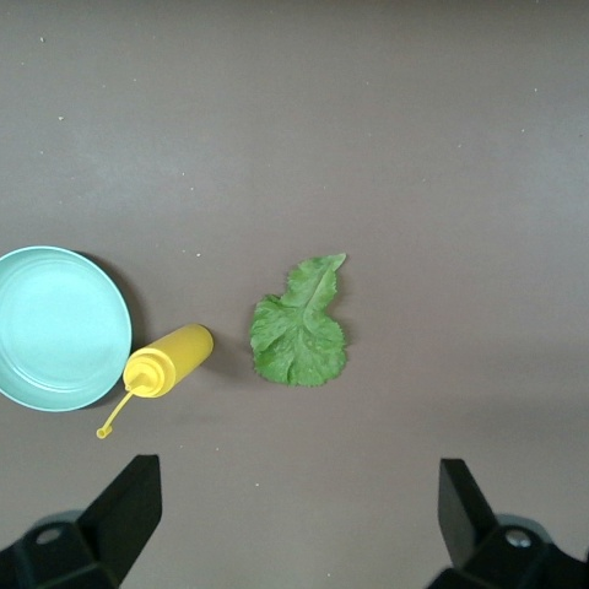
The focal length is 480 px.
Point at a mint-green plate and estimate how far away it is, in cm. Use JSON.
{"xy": [48, 325], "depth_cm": 57.4}
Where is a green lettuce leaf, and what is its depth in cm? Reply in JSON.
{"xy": [300, 328], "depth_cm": 55.6}
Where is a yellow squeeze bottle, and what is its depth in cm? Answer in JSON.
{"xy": [167, 358], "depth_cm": 43.8}
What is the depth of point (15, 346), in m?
0.578
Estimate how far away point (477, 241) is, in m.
0.548
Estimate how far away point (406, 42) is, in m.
0.524
